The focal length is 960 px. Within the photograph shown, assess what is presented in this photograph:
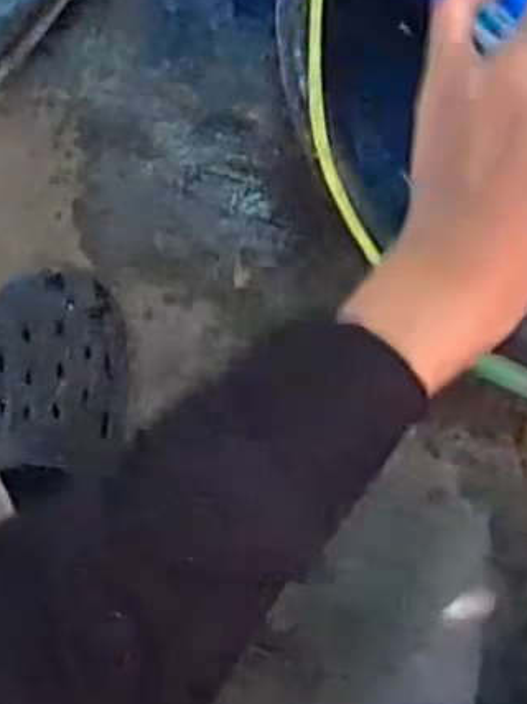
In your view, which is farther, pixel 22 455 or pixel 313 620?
pixel 313 620

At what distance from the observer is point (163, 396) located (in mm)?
693

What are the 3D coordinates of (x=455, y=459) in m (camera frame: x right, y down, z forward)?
(0.138, 0.077, 0.709)

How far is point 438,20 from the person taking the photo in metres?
0.395

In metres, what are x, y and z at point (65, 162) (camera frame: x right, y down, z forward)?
(-0.152, -0.145, 0.724)

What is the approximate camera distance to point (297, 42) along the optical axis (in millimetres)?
458

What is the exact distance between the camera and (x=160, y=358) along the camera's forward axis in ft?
2.291

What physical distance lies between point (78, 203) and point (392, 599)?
1.235 feet

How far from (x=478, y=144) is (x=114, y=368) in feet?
1.159

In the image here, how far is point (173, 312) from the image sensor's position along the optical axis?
70.6 cm

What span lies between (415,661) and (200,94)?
44.7cm

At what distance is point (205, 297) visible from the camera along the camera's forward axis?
0.707m

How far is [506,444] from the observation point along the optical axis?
2.312ft

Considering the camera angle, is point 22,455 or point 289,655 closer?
point 22,455

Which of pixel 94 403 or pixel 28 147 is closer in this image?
pixel 94 403

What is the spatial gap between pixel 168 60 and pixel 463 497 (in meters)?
0.390

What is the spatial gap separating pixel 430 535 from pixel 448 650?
0.274ft

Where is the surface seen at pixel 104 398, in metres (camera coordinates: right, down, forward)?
(-0.110, 0.032, 0.656)

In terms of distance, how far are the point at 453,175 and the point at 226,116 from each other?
0.361 m

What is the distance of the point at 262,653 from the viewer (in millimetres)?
701

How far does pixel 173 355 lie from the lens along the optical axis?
0.699 metres
